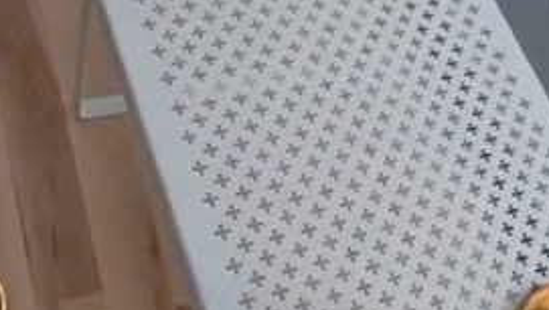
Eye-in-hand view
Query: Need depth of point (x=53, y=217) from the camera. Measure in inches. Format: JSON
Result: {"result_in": 16.6}
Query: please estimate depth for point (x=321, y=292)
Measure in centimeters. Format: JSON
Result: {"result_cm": 28.8}
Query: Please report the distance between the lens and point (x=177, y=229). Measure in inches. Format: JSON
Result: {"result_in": 11.1}
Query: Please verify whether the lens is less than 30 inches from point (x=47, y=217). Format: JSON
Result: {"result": true}
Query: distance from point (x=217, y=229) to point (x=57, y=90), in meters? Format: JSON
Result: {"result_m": 0.239}
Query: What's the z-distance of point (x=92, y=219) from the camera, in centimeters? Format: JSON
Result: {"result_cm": 43.0}
